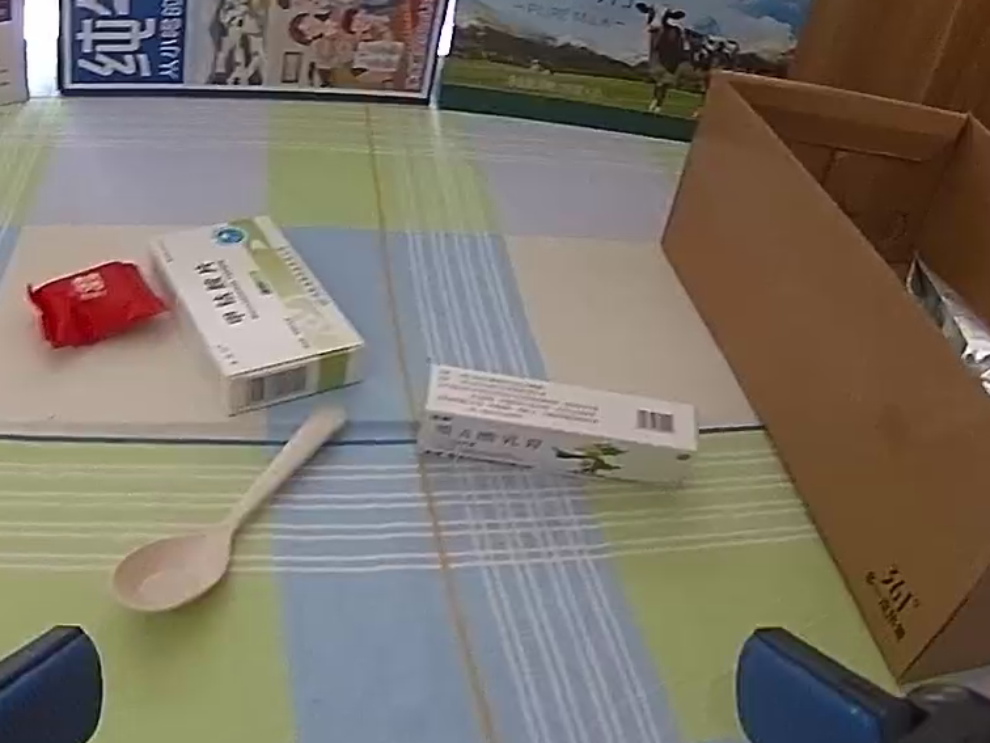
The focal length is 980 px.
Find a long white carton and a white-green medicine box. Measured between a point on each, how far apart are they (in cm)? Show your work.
Long white carton: pixel (557, 425), depth ≈ 42.6 cm
White-green medicine box: pixel (256, 333), depth ≈ 45.6 cm
Difference across the image ≈ 14.4 cm
Depth difference = 45.6 - 42.6 = 3.0 cm
Straight-line distance = √(difference across the image² + depth difference²) = √(14.4² + 3.0²) = 14.7 cm
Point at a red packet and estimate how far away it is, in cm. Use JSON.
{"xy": [92, 304], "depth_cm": 45.9}
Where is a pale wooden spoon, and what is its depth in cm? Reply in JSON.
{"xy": [215, 540], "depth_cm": 38.8}
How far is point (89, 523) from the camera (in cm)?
38.9
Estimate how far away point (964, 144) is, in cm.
58.1
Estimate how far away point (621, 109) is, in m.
0.72
